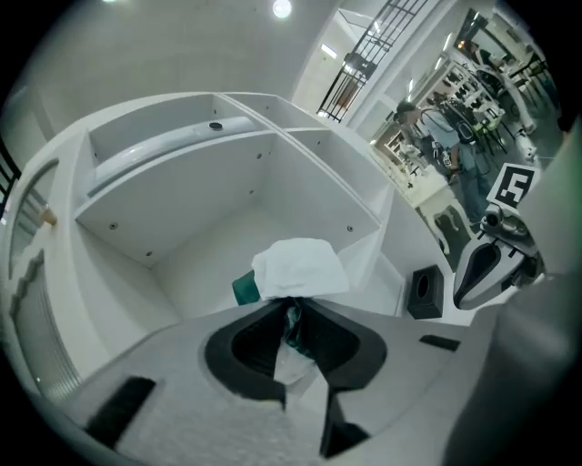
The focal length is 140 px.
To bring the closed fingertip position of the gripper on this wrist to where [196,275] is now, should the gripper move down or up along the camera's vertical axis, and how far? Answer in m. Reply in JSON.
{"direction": "down", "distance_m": 0.054}

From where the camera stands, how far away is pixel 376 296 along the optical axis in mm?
478

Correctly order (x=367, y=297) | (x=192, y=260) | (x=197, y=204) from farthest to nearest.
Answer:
(x=367, y=297) → (x=192, y=260) → (x=197, y=204)

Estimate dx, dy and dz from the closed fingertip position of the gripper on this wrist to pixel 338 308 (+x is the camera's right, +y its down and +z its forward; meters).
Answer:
(0.025, -0.001, -0.024)

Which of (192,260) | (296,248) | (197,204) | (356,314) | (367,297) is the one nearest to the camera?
(356,314)

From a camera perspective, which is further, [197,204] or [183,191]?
[197,204]

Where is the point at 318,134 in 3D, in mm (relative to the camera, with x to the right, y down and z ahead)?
(93, -335, 405)

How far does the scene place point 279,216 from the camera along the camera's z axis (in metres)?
0.443

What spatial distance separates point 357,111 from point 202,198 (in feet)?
13.184

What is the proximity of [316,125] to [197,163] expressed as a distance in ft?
1.543

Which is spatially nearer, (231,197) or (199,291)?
(199,291)

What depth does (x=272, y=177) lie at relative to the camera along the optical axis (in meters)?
0.363

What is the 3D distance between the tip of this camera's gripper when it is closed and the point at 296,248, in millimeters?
40

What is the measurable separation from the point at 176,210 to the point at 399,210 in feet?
2.249

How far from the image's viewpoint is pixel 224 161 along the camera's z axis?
0.759 ft

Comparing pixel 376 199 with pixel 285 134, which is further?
pixel 376 199

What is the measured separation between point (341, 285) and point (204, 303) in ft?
1.081

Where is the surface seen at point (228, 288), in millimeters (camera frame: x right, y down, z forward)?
(-157, 142, 313)

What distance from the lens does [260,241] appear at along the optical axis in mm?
402

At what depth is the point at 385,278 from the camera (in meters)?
0.544

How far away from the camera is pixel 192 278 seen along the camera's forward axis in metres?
0.287

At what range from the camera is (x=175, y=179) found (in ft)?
0.571

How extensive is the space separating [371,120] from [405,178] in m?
2.246

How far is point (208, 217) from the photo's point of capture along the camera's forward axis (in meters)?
0.325

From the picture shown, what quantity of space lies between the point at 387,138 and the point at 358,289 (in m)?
4.096

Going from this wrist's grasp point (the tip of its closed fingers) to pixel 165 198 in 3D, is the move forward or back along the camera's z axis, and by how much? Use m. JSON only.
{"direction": "forward", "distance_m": 0.071}

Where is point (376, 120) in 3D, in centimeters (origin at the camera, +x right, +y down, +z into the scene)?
(201.5, -266.8, 241.9)
